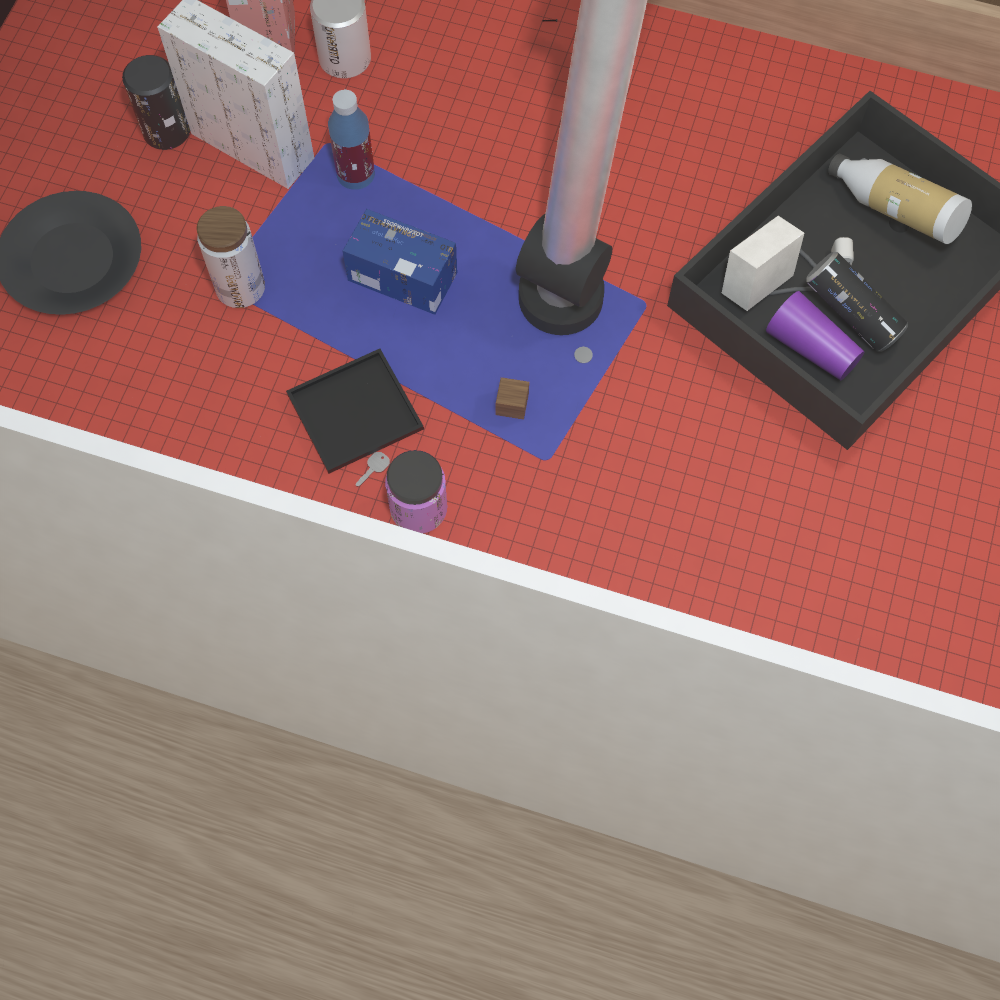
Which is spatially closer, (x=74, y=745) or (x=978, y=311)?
(x=978, y=311)

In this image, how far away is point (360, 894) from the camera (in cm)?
218.4

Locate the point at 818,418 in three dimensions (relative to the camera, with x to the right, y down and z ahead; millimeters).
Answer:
(398, -102, 1744)

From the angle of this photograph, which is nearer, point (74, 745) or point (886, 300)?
point (886, 300)

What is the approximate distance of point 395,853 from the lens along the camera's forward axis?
7.244ft

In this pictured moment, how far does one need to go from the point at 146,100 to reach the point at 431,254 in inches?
16.95

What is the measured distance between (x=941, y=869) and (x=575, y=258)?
877 mm

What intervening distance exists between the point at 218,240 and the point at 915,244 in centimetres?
91.2

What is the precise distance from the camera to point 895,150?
190.3cm

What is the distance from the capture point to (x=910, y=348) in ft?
5.906

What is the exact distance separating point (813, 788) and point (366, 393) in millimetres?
724

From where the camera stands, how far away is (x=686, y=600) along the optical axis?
5.480ft

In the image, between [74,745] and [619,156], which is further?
[74,745]

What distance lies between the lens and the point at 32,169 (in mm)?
1903

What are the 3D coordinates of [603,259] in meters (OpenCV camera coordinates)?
(0.128, -0.297, 1.720)

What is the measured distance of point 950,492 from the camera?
1726 millimetres

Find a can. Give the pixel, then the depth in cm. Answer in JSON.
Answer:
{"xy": [341, 36], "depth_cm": 188.2}

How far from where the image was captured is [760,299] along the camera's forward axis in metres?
1.803
